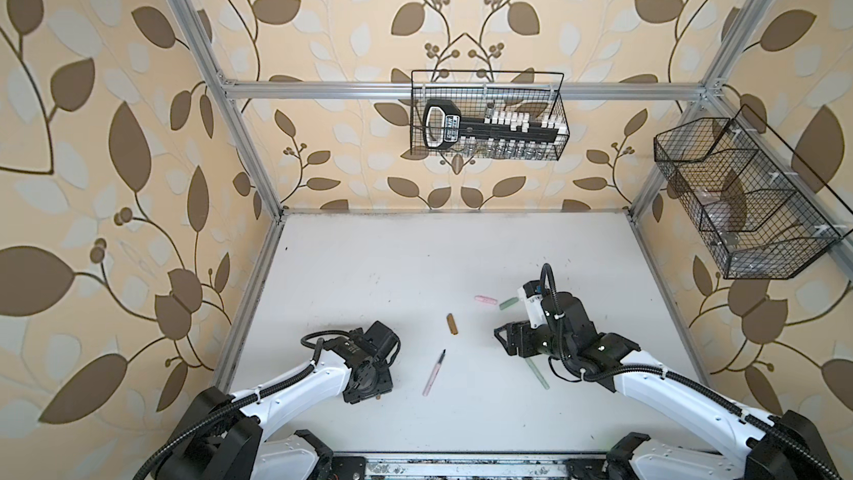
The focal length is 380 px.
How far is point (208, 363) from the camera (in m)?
0.915
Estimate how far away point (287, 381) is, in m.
0.502
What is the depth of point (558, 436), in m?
0.821
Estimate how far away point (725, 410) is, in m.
0.460
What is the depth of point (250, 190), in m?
1.124
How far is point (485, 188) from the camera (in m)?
1.196
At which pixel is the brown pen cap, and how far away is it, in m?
(453, 327), 0.964 m
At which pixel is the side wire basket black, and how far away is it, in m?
(717, 168), 0.870 m
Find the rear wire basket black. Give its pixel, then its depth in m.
(457, 114), 0.827 m
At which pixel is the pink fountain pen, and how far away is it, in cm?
(433, 376), 88.3 cm
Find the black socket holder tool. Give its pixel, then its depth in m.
(495, 134), 0.855 m
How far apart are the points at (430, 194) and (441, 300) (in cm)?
37.1
